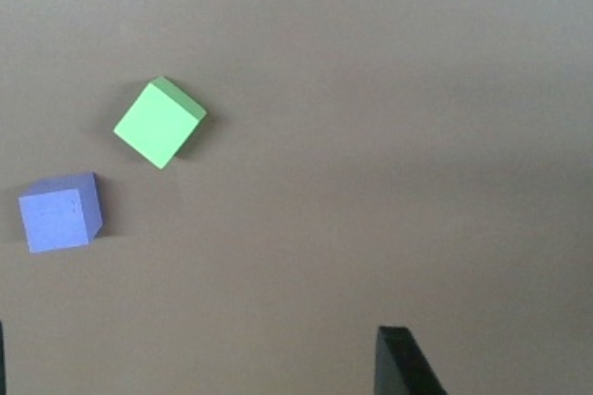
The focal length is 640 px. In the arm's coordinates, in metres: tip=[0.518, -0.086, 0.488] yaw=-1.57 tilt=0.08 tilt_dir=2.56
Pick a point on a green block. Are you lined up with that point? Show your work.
Green block: pixel (162, 119)
Where the gripper would land: (242, 105)
Error right in the image ≈ -0.073 m
Error up in the image ≈ -0.005 m
Image right, in the arm's axes = (cos(yaw), sin(yaw)) = (cos(-1.57), sin(-1.57)) = (0.001, -1.000)
Image up, in the arm's axes = (-sin(yaw), cos(yaw)) = (1.000, 0.001)
Move = error right · image right + error up · image up = -0.073 · (0.001, -1.000) + (-0.005) · (1.000, 0.001) = (-0.005, 0.073) m
Target = tip + move = (0.518, -0.086) + (-0.005, 0.073) = (0.513, -0.013) m
Length of the move = √((-0.005)² + 0.073²) = 0.073 m
Lined up (within 0.02 m)? 0.073 ≥ 0.02, so no
